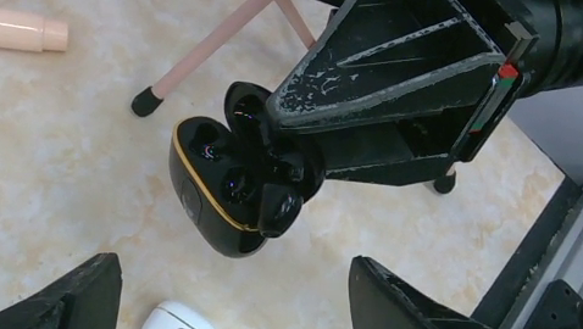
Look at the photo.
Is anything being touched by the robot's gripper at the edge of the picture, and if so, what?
Nothing, as far as I can see
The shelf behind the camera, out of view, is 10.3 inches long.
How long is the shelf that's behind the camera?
10.3 inches
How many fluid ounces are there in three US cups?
There are 24 US fluid ounces in three US cups.
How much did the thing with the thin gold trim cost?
I can't tell its price from a photo.
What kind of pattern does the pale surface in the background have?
Mottled, marble-like beige patches
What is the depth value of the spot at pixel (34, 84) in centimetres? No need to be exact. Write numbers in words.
forty-three centimetres
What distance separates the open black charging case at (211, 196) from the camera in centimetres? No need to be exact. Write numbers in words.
seventeen centimetres
